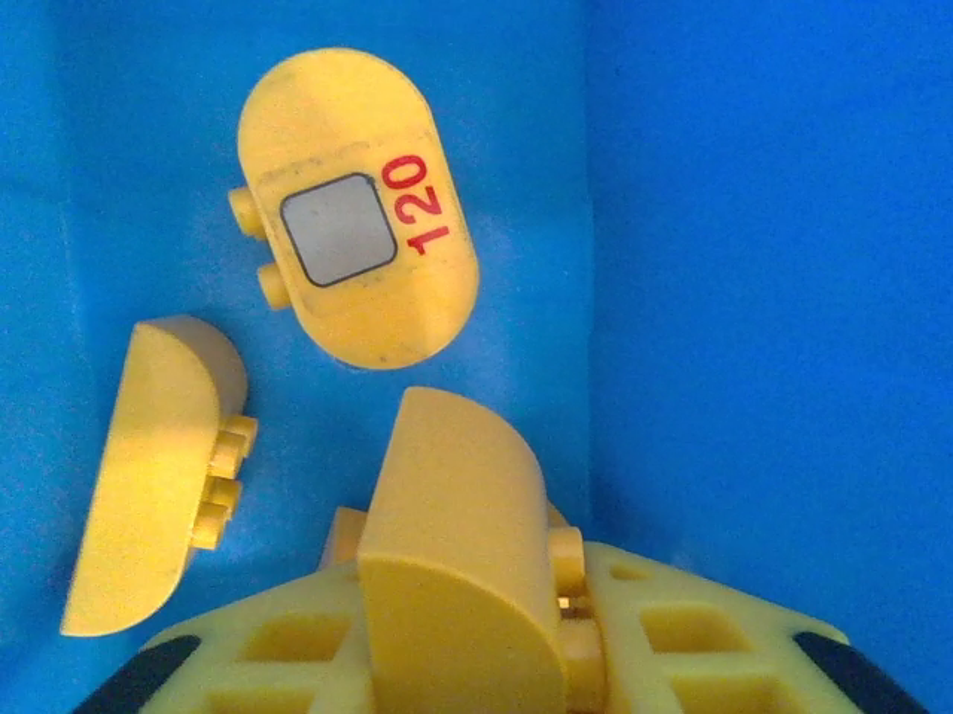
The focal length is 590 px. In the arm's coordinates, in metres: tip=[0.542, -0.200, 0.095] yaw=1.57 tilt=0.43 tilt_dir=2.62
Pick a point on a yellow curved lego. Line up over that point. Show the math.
Yellow curved lego: pixel (454, 551)
Going straight down, the gripper lands at: (492, 577)
Offset right in the picture: about -0.011 m
Offset up in the picture: about 0.018 m
Picture right, in the arm's axes = (cos(yaw), sin(yaw)) = (cos(1.57), sin(1.57)) = (0.001, 1.000)
Picture up, in the arm's axes = (-sin(yaw), cos(yaw)) = (-1.000, 0.001)
Move = offset right * picture right + offset up * picture up = -0.011 * (0.001, 1.000) + 0.018 * (-1.000, 0.001) = (-0.018, -0.011) m
Target = tip + move = (0.542, -0.200) + (-0.018, -0.011) = (0.524, -0.211) m
Distance to move = sqrt((-0.018)^2 + (-0.011)^2) = 0.021 m
Lined up before moving (within 0.02 m)? 0.021 >= 0.02, so no
